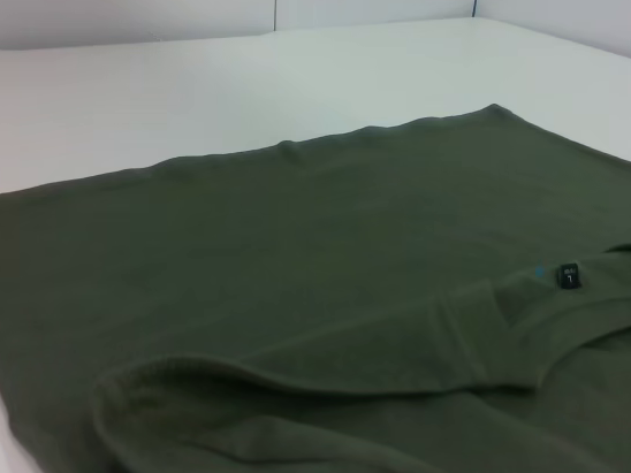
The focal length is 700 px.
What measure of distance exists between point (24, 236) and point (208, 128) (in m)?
0.220

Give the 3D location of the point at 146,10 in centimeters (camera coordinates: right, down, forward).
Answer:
(-19.9, -26.7, 82.7)

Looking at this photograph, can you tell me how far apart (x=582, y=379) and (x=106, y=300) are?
0.235 m

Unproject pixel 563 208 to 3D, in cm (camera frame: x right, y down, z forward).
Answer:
(17.3, -1.9, 49.4)

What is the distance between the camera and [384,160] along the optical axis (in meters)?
0.554

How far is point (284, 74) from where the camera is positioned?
756mm

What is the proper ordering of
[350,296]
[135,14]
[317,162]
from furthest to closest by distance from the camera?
[135,14] > [317,162] > [350,296]

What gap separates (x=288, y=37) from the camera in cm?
90.2

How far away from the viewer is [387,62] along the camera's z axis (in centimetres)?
82.7

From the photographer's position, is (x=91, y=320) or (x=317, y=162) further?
(x=317, y=162)

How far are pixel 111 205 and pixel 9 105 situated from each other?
0.733 ft

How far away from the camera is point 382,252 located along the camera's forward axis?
42.4cm

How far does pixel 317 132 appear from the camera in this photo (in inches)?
23.98

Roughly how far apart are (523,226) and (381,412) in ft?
0.704

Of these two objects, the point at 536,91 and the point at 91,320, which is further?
the point at 536,91

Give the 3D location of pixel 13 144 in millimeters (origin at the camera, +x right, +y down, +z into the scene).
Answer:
(-233, -71, 541)

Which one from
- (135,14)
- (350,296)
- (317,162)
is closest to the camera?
(350,296)

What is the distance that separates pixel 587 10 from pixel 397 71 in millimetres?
340

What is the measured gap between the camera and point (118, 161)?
526 mm

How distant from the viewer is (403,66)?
32.16 inches

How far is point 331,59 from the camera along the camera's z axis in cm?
82.6

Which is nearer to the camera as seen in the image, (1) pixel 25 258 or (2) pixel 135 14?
(1) pixel 25 258

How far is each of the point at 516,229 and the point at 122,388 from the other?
27.3 centimetres
